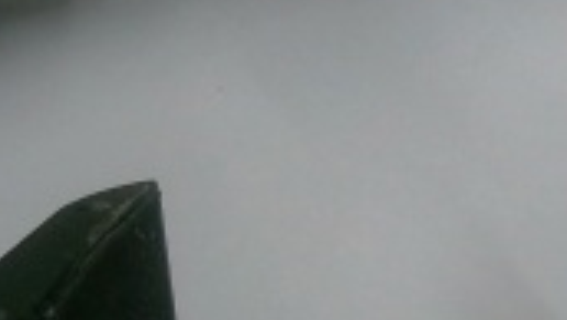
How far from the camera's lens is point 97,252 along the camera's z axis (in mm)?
85

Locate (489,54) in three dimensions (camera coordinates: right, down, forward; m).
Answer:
(0.071, -0.036, 0.243)

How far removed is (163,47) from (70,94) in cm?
4.2

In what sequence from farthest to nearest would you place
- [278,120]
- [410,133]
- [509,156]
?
[278,120] > [410,133] > [509,156]

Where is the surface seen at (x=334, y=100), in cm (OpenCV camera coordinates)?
(1.9, -2.0, 25.4)

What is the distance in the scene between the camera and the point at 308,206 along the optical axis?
8.77 inches

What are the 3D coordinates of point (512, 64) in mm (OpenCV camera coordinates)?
(77, -32, 236)

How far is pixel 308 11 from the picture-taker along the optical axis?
0.298 m

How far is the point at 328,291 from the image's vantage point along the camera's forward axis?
197 mm

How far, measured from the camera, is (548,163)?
0.661ft

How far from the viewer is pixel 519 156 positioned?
0.207 m

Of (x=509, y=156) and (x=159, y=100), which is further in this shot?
(x=159, y=100)

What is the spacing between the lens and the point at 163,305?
0.329 ft

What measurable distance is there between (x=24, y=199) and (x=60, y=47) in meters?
0.092

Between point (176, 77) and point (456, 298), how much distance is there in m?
0.159

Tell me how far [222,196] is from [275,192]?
0.061 ft

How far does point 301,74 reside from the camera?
0.271 m

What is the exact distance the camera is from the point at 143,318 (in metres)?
0.094

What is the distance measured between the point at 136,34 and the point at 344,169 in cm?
14.0

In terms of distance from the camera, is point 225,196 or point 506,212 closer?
point 506,212

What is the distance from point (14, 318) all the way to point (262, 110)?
196mm

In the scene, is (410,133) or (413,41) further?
(413,41)

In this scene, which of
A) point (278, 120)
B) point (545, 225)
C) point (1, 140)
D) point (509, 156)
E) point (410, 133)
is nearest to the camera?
point (545, 225)
